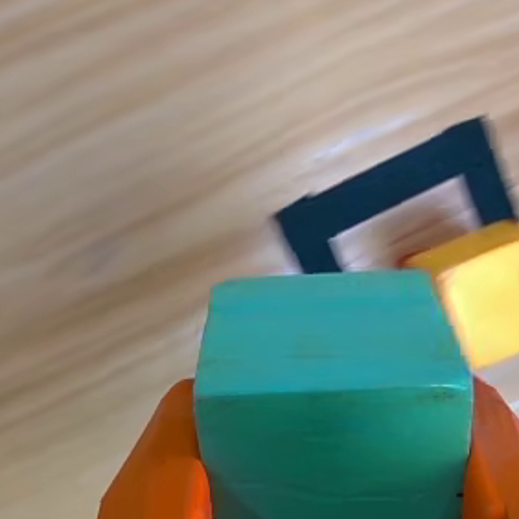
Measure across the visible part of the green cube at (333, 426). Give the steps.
True size ~ 4.6 cm
Edge pixels: (198, 431), (474, 422)
Size in pixels = sqrt((474 - 198)**2 + (431 - 422)**2) = 276 px
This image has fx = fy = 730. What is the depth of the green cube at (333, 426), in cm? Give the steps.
Depth = focal length * true size / size in pixels = 730 * 4.6 / 276 = 12.2 cm
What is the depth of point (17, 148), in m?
0.302
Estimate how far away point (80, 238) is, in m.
0.313
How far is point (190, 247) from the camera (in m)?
0.318
